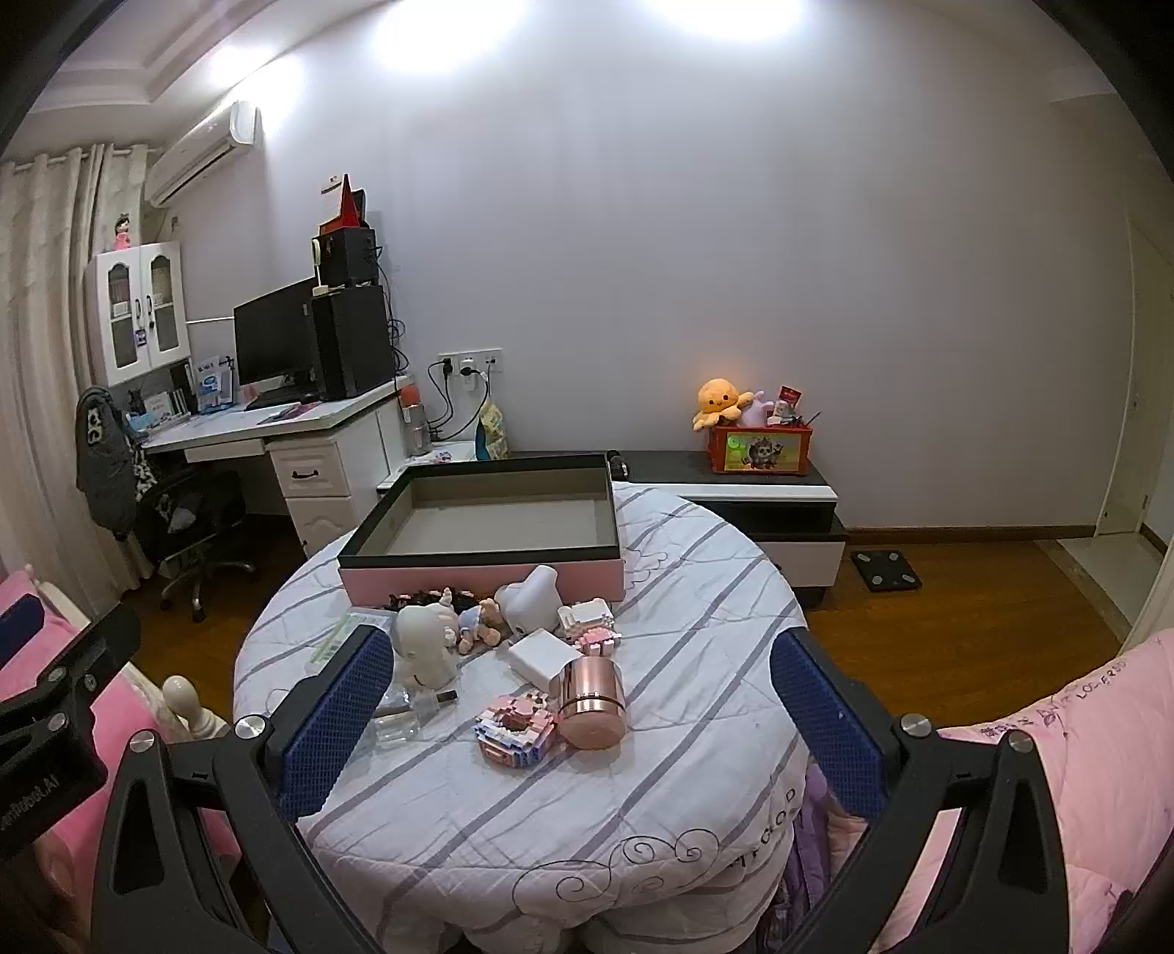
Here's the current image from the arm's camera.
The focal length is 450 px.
- How far should the striped cloth near column 654, row 842 move left/right, up/down and forward/back, in the camera's frame, to reach where the rose-gold cylinder near column 593, row 717 is?
- 3.5 cm to the left, 6.3 cm up, 5.7 cm forward
- In comparison to the white figurine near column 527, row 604, how is the striped cloth near column 654, row 842 placed relative to the camera: closer or farther?
- closer
- Can you tell me if the white figurine is narrow enough for a gripper that opens to 10 cm? Answer yes or no.
- yes
- To get to the white figurine, what vertical direction in the photo does the striped cloth near column 654, row 842 need to move in?
- up
